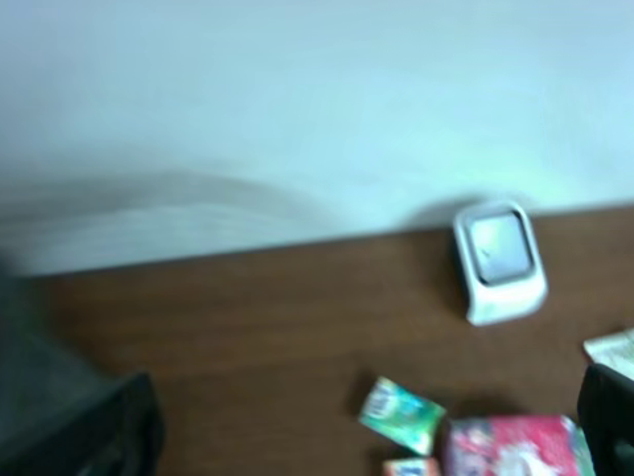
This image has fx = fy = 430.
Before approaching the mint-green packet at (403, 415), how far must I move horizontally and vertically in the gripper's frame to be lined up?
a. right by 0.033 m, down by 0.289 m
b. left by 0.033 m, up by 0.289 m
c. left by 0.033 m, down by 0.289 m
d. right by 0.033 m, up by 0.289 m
a
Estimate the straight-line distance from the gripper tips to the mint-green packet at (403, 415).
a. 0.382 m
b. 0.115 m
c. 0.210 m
a
